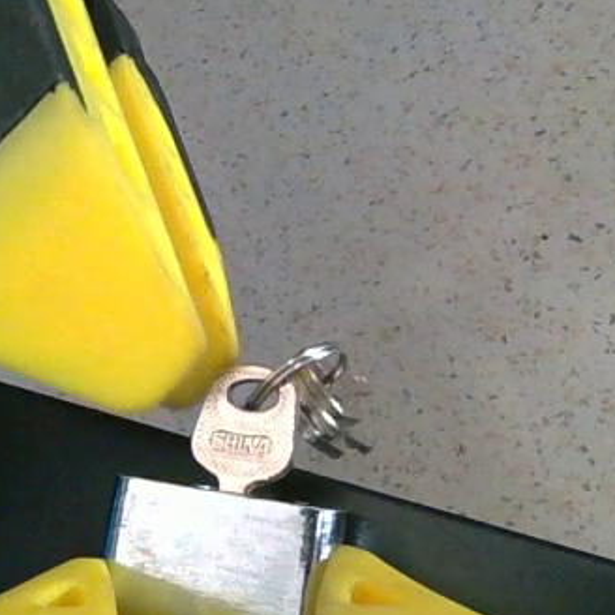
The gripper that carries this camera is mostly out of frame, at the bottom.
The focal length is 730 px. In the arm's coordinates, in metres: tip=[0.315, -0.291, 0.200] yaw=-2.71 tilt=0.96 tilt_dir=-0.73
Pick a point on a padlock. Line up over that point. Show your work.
Padlock: pixel (209, 544)
Where the gripper would land: (214, 608)
Gap right in the image ≈ 0.003 m
Gap up in the image ≈ 0.007 m
Image right, in the arm's axes = (cos(yaw), sin(yaw)) = (cos(-2.71), sin(-2.71)) = (-0.908, -0.418)
Image up, in the arm's axes = (-sin(yaw), cos(yaw)) = (0.418, -0.908)
Move = gap right × image right + gap up × image up = 0.003 × (-0.908, -0.418) + 0.007 × (0.418, -0.908) = (0.000, -0.008) m
New position = tip + move = (0.315, -0.291) + (0.000, -0.008) = (0.315, -0.299) m
Distance to move = √(0.000² + (-0.008)²) = 0.008 m
Lined up before moving (within 0.02 m)? 0.008 < 0.02, so yes
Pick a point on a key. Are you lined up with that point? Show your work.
Key: pixel (246, 435)
Where the gripper would land: (214, 608)
Gap right in the image ≈ 0.006 m
Gap up in the image ≈ 0.022 m
Image right, in the arm's axes = (cos(yaw), sin(yaw)) = (cos(-2.71), sin(-2.71)) = (-0.908, -0.418)
Image up, in the arm's axes = (-sin(yaw), cos(yaw)) = (0.418, -0.908)
Move = gap right × image right + gap up × image up = 0.006 × (-0.908, -0.418) + 0.022 × (0.418, -0.908) = (0.004, -0.022) m
New position = tip + move = (0.315, -0.291) + (0.004, -0.022) = (0.319, -0.313) m
Distance to move = √(0.004² + (-0.022)²) = 0.022 m
Lined up (within 0.02 m)? 0.022 ≥ 0.02, so no
